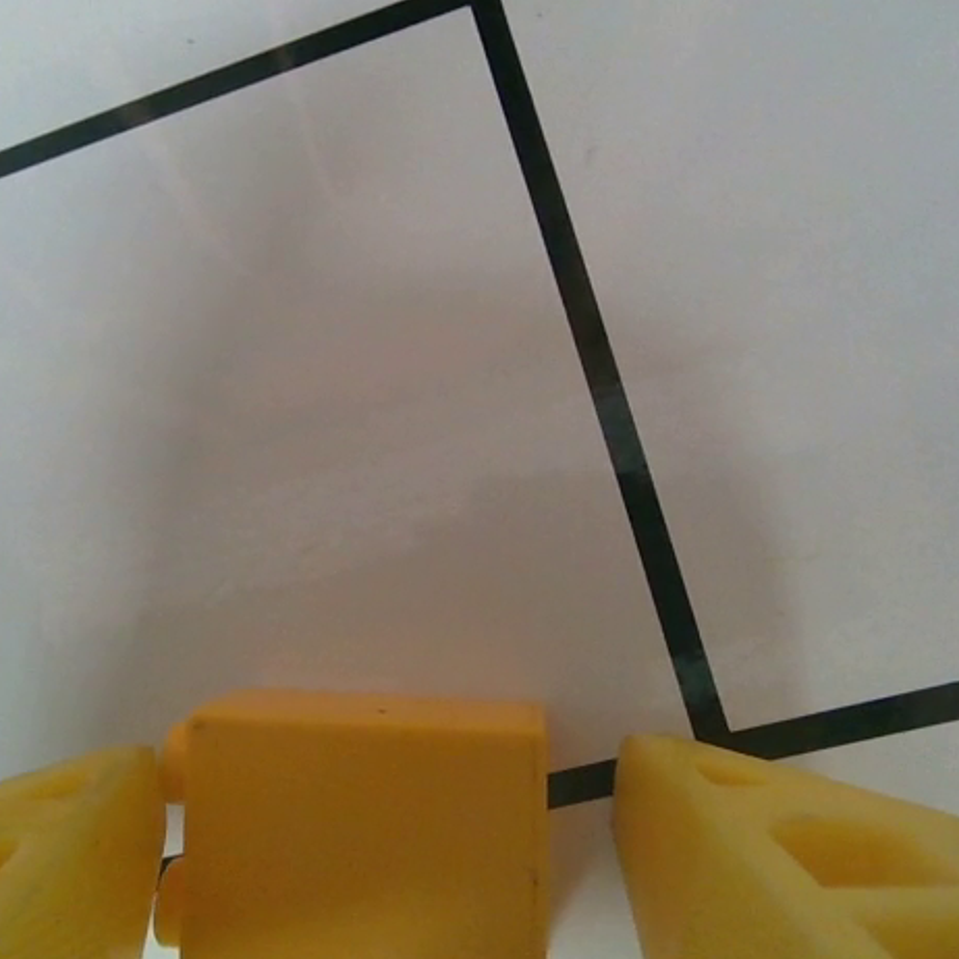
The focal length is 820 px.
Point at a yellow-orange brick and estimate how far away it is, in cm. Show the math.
Position in the image: (364, 806)
Edge pixels: (185, 831), (546, 831)
Span in pixels = 546 - 185 = 361 px
Real span: about 3.5 cm
Depth = focal length * real span / span in pixels = 820 * 3.5 / 361 = 8.0 cm
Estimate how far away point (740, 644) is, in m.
0.093
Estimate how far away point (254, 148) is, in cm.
10.9
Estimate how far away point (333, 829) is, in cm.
7.9
